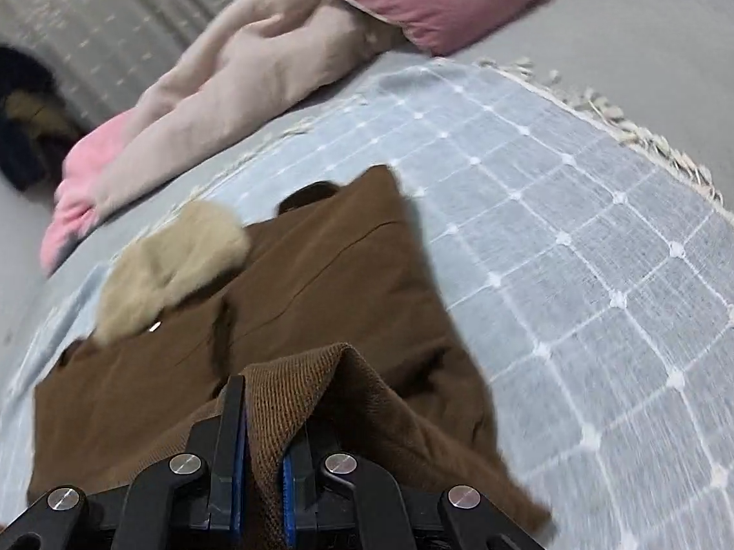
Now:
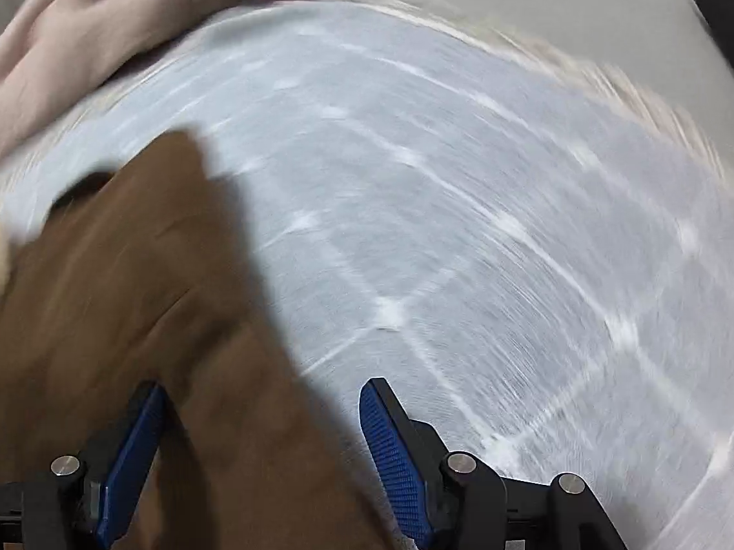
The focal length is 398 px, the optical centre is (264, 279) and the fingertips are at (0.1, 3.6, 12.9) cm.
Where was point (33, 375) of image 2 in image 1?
[283, 318]
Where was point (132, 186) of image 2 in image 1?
[356, 198]
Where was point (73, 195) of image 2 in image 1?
[299, 198]
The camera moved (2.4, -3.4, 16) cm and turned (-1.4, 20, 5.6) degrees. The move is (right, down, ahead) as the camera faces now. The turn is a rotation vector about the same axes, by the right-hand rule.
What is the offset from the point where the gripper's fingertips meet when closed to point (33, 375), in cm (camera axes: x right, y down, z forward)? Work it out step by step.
Match in image 1: (283, 318)
Lens distortion: too large to triangulate
Depth ~ 18.8 cm
Right of the camera ~ -12.8 cm
Down from the camera ~ 5.3 cm
From the fingertips = (right, down, depth) - fingertips = (-12.8, 5.3, 18.8) - (0.1, 3.6, 12.9) = (-12.9, 1.7, 5.9) cm
Is that point where the fingertips would close? no
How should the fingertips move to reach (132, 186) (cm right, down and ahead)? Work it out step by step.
Match in image 1: (356, 198)
Lens distortion: too large to triangulate
Depth ~ 22.6 cm
Right of the camera ~ -8.0 cm
Down from the camera ~ -5.7 cm
From the fingertips = (right, down, depth) - fingertips = (-8.0, -5.7, 22.6) - (0.1, 3.6, 12.9) = (-8.1, -9.3, 9.7) cm
Is that point where the fingertips would close? no
